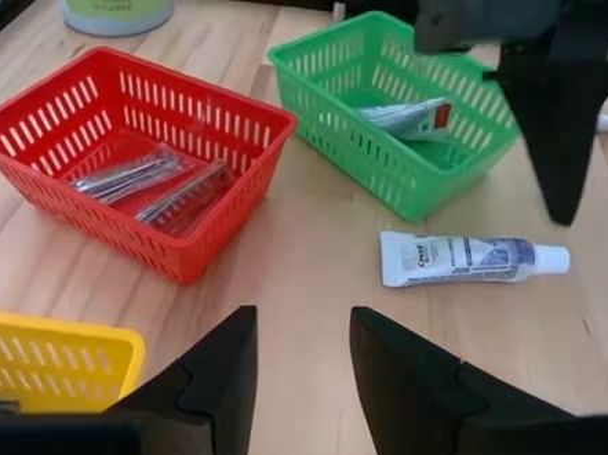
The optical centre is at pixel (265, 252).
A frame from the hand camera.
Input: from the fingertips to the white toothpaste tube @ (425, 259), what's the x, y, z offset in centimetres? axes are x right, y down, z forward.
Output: (8.1, -1.5, 14.5)
